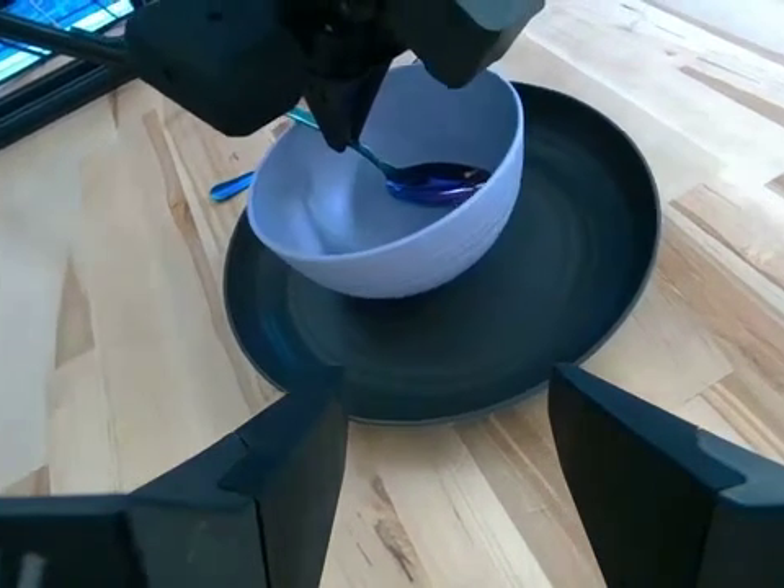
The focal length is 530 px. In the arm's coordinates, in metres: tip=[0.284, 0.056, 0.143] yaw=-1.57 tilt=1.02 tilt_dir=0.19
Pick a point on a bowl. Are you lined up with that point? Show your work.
Bowl: at (371, 255)
Going straight down, the gripper lands at: (536, 548)
Error right in the picture ≈ -0.049 m
Error up in the picture ≈ 0.105 m
Picture right, in the arm's axes = (cos(yaw), sin(yaw)) = (cos(-1.57), sin(-1.57)) = (0.001, -1.000)
Picture up, in the arm's axes = (-sin(yaw), cos(yaw)) = (1.000, 0.001)
Move = error right × picture right + error up × picture up = -0.049 × (0.001, -1.000) + 0.105 × (1.000, 0.001) = (0.105, 0.049) m
New position = tip + move = (0.284, 0.056) + (0.105, 0.049) = (0.389, 0.105) m
Distance to move = √(0.105² + 0.049²) = 0.116 m
Lined up (within 0.02 m)? 0.116 ≥ 0.02, so no
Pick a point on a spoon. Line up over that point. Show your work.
Spoon: at (430, 185)
Going straight down, the gripper lands at: (536, 548)
Error right in the picture ≈ -0.034 m
Error up in the picture ≈ 0.204 m
Picture right, in the arm's axes = (cos(yaw), sin(yaw)) = (cos(-1.57), sin(-1.57)) = (0.001, -1.000)
Picture up, in the arm's axes = (-sin(yaw), cos(yaw)) = (1.000, 0.001)
Move = error right × picture right + error up × picture up = -0.034 × (0.001, -1.000) + 0.204 × (1.000, 0.001) = (0.204, 0.034) m
New position = tip + move = (0.284, 0.056) + (0.204, 0.034) = (0.488, 0.090) m
Distance to move = √(0.204² + 0.034²) = 0.207 m
Lined up before moving (within 0.02 m)? 0.207 ≥ 0.02, so no
